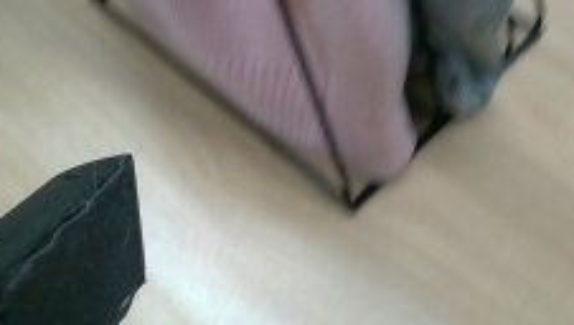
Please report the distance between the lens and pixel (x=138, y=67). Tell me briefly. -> 11.0 in from the camera.
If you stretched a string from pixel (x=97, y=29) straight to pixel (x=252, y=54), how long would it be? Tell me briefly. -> My estimate is 4.5 in.
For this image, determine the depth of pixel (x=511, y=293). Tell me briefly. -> Maybe 8.2 in.
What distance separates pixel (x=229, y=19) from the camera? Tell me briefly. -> Maybe 8.8 in.
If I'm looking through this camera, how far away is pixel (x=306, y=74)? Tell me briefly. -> It's roughly 7.9 in from the lens.
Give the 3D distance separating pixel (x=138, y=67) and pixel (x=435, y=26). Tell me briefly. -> That's roughly 5.9 in.
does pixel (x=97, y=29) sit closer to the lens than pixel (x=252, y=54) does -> no
